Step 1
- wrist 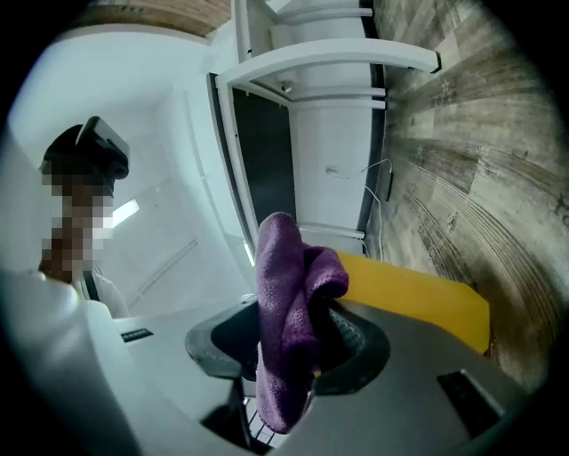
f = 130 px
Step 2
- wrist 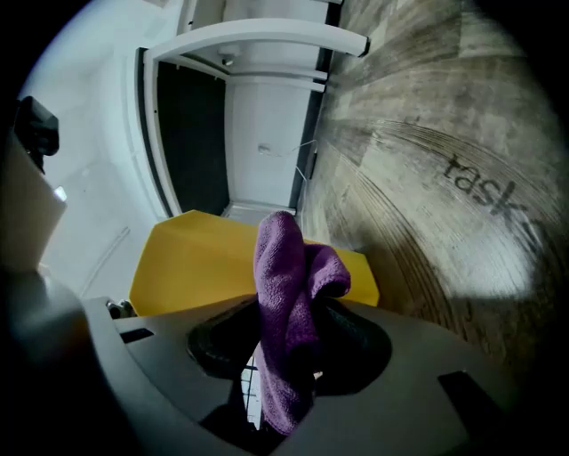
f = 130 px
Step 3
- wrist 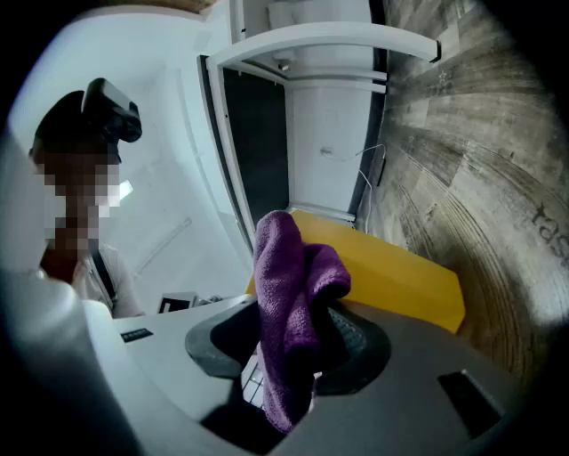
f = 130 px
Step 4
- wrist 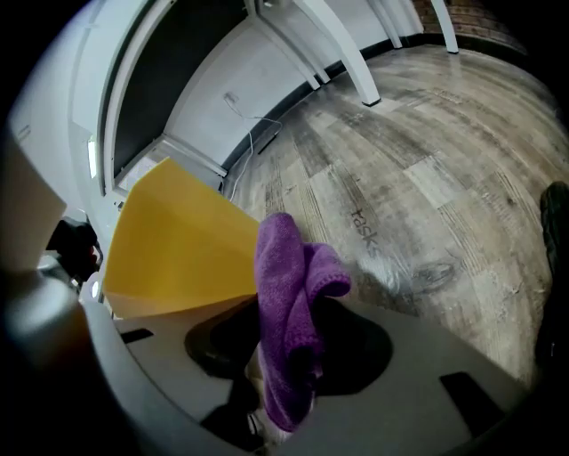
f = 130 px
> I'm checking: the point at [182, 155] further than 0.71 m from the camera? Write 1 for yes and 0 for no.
1
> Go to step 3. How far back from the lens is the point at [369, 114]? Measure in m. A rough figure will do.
around 0.7 m
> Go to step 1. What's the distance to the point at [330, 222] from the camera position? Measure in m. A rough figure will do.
around 1.3 m
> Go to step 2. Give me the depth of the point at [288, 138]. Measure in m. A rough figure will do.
around 0.9 m
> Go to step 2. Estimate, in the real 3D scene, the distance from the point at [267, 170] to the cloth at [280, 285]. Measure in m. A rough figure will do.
around 1.2 m
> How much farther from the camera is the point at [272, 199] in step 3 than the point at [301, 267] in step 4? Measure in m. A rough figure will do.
1.0 m
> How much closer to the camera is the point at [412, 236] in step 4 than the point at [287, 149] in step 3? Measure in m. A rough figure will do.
0.9 m
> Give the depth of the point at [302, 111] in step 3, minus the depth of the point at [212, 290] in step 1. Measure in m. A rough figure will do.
-2.2 m
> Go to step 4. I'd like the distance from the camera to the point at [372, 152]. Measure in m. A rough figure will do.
around 0.3 m
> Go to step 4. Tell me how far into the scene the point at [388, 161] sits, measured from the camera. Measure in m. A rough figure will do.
around 0.2 m
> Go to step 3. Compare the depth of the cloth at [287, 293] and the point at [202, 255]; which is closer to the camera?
the cloth at [287, 293]
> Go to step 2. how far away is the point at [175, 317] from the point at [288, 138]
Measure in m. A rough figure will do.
around 1.2 m
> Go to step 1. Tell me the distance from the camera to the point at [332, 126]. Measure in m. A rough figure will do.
around 0.8 m
